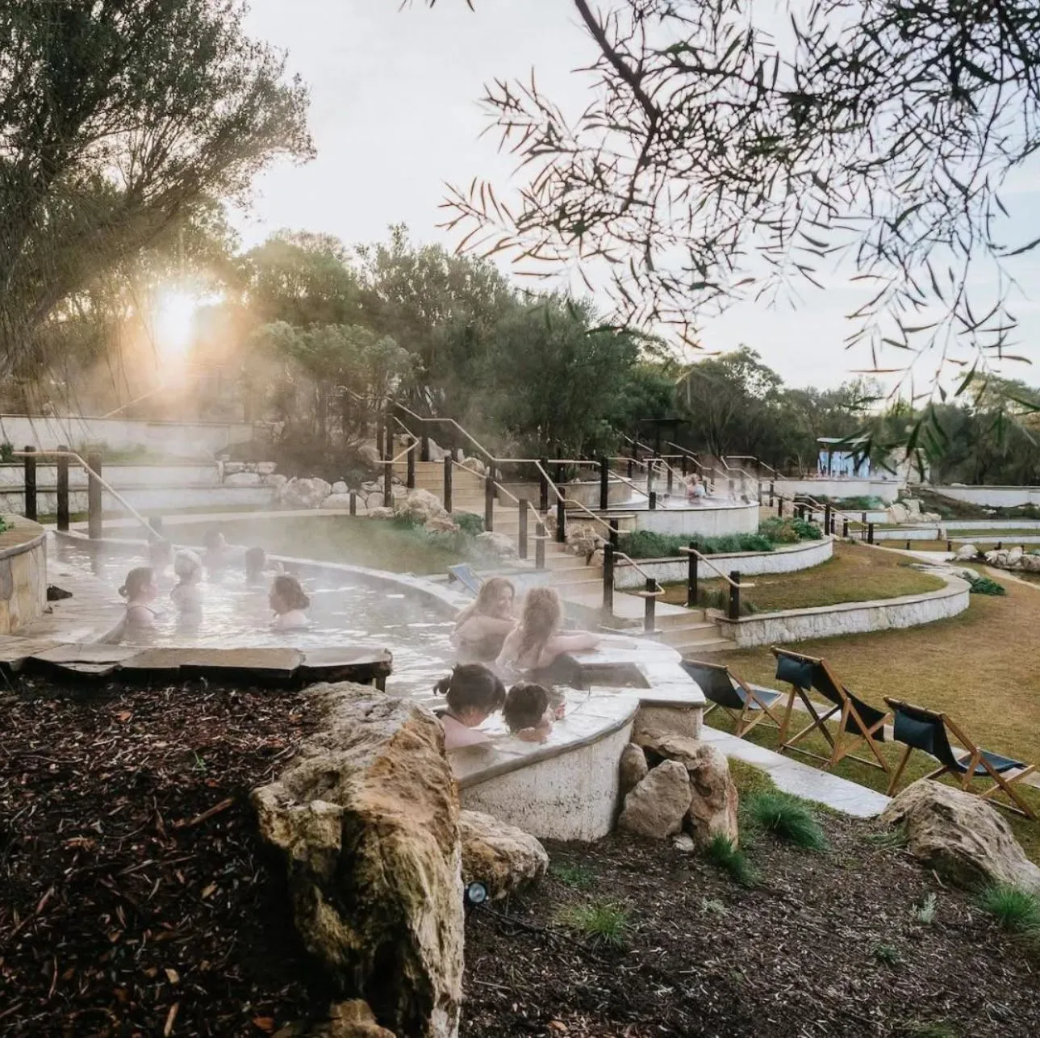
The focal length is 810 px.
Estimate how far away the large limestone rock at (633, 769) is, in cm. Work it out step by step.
Endpoints: (629, 742), (631, 790)
Actual span ~ 25.3 cm
Apparent span = sqrt((631 - 629)**2 + (790 - 742)**2) = 48 px
Distance from the camera = focal length * actual span / apparent span = 810 * 25.3 / 48 = 426.9 cm
